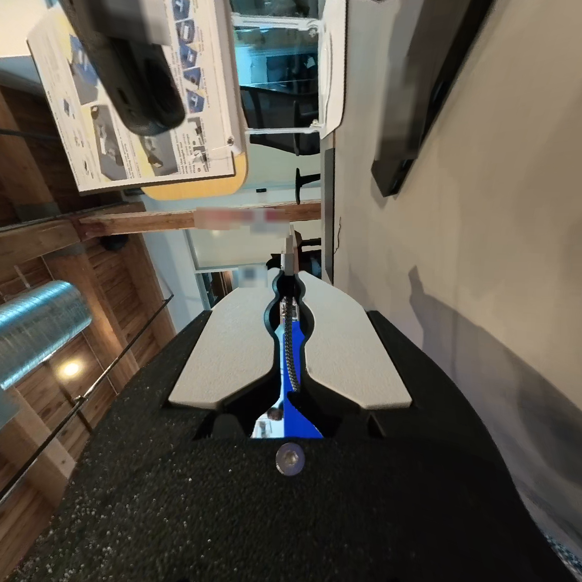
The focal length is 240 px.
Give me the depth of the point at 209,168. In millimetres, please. 430 millimetres.
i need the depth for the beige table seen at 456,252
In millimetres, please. 126 millimetres.
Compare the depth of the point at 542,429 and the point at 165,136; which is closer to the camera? The point at 542,429.
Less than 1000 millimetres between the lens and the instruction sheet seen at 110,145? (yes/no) Yes.
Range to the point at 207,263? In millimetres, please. 4165 millimetres.
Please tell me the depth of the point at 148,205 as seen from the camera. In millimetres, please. 3664 millimetres.
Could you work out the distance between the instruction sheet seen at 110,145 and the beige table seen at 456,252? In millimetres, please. 610 millimetres.
